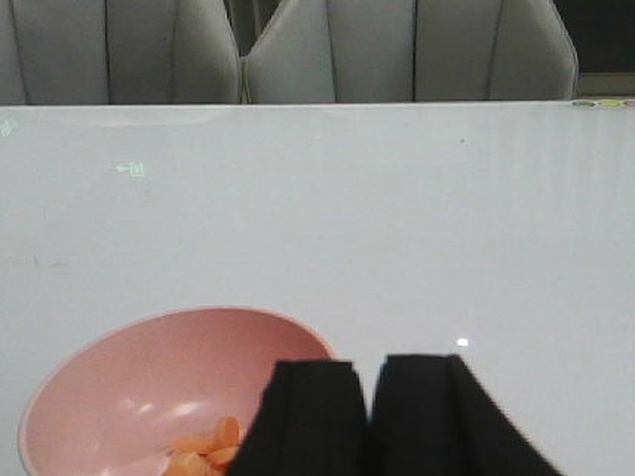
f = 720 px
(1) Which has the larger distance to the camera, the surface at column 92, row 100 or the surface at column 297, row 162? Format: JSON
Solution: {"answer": "surface at column 92, row 100"}
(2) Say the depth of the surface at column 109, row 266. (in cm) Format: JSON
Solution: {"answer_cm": 55.3}
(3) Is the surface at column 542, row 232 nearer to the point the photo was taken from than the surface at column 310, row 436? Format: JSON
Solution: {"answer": false}
